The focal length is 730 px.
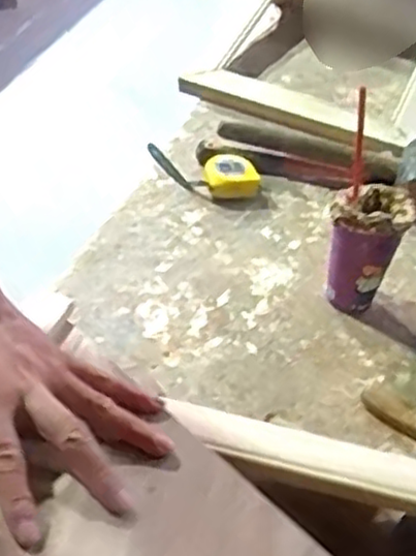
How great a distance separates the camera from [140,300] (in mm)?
801

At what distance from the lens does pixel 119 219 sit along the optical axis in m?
0.898

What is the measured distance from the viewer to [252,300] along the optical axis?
0.811 meters

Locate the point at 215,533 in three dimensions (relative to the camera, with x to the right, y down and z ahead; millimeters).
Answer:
(4, 154, 422)

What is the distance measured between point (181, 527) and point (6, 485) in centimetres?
10.4

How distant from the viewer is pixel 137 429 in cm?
47.6

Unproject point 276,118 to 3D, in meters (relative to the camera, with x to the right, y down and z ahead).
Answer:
(0.098, -0.221, 1.069)

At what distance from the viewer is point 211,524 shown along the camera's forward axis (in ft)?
1.404

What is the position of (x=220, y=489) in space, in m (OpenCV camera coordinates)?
(0.008, 0.136, 0.454)

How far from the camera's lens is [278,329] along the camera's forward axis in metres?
0.789

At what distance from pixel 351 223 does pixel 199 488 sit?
14.02 inches

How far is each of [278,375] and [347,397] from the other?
0.074m

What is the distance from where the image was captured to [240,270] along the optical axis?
2.792 feet

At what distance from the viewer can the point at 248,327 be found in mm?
782

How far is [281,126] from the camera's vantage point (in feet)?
3.393
